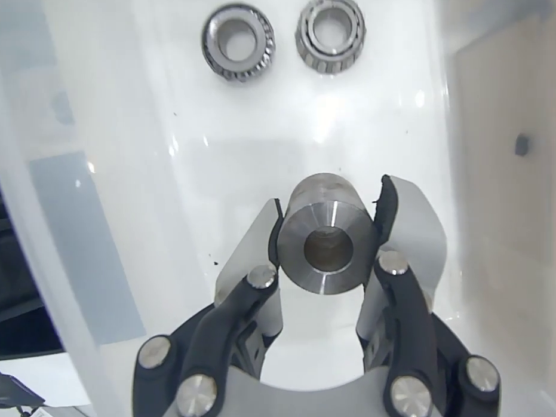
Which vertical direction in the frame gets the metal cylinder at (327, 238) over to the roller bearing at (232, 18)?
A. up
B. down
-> A.
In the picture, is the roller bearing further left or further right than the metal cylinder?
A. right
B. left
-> B.
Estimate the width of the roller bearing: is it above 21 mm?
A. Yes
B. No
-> A.
